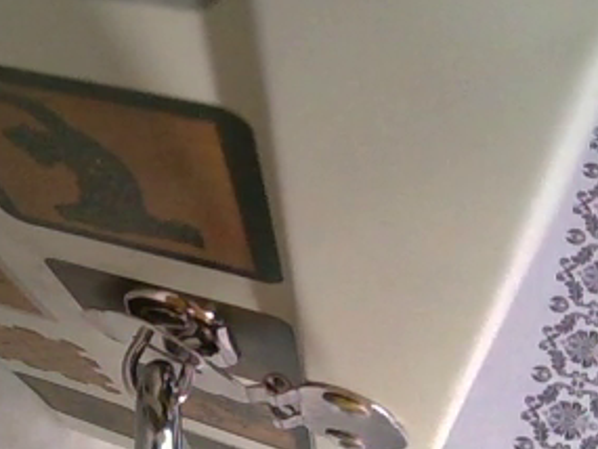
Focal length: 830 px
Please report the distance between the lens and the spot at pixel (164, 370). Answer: About 90 millimetres
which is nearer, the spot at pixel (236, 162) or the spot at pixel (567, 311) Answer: The spot at pixel (236, 162)
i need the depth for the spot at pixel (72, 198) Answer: About 67 millimetres
